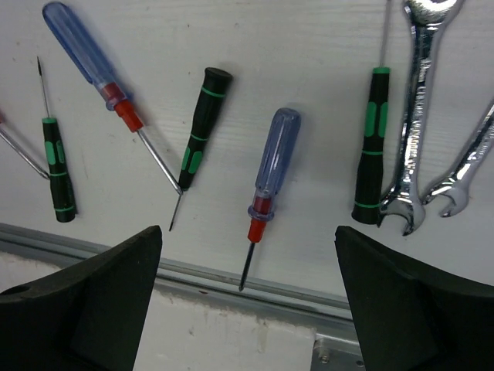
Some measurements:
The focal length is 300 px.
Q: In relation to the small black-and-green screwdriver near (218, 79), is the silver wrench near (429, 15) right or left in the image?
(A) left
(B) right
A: (B) right
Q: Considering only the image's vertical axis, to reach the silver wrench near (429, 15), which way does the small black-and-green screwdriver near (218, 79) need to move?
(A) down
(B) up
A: (B) up
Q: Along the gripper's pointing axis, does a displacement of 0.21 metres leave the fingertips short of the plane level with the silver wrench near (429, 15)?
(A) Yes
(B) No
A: (B) No
